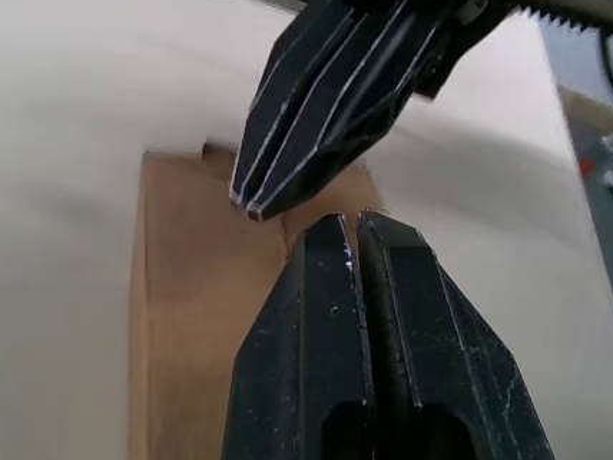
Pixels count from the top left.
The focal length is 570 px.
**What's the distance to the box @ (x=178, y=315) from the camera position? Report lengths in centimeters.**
around 12.4 cm

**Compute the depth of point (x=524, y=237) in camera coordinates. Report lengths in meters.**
around 0.279 m

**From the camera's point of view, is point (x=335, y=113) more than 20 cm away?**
no

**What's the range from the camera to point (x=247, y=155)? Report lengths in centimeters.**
around 11.5 cm

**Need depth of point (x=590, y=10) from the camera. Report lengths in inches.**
around 4.9 in

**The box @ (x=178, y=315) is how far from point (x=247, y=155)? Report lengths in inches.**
around 1.5 in

